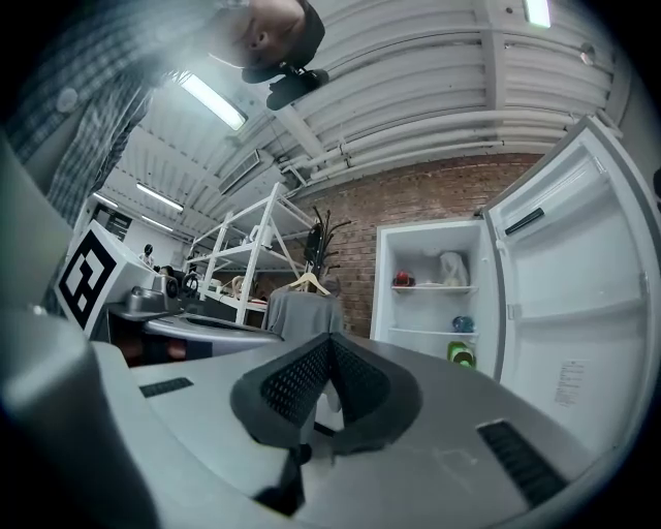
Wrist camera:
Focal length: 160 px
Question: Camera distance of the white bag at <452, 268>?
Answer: 677 millimeters.

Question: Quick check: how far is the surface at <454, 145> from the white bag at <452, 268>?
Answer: 1230 millimeters.

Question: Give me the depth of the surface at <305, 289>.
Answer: 969 millimeters.

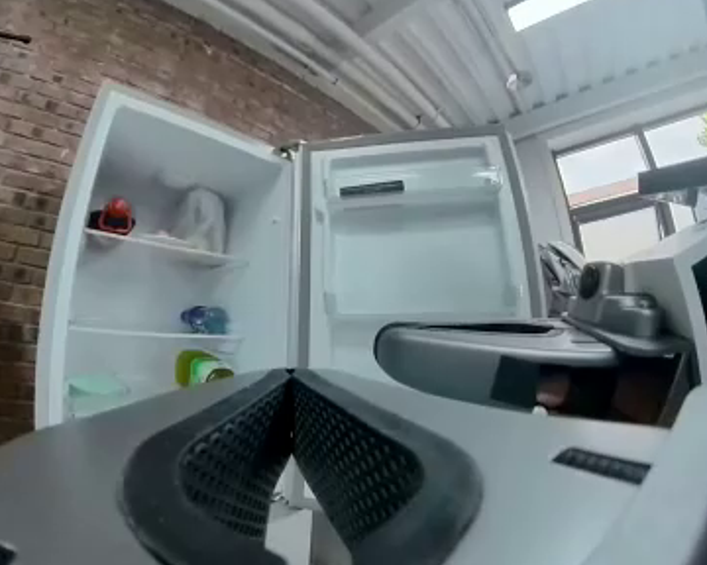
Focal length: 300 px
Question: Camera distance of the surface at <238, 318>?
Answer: 760 millimeters.

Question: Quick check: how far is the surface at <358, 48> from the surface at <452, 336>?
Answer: 1816 millimeters.

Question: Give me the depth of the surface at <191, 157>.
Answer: 579 millimeters.

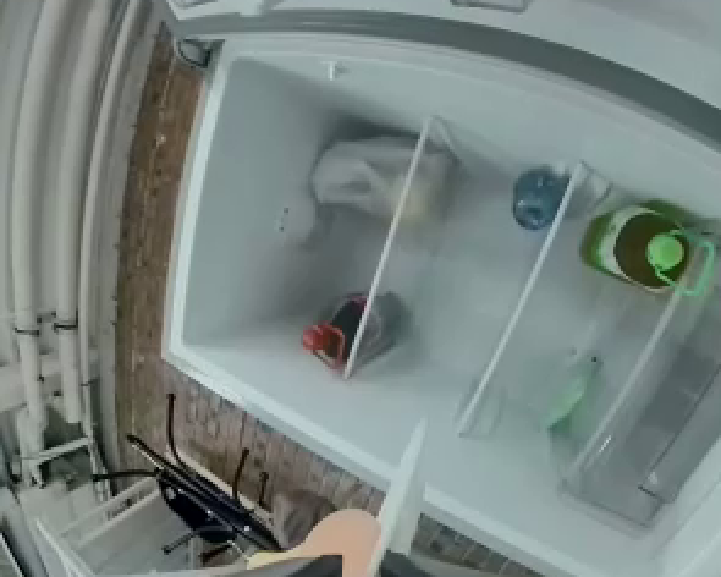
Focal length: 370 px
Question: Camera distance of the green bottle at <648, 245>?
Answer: 363 millimeters.

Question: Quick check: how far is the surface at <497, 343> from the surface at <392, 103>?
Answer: 493 millimeters.

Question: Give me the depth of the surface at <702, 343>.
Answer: 372 millimeters.

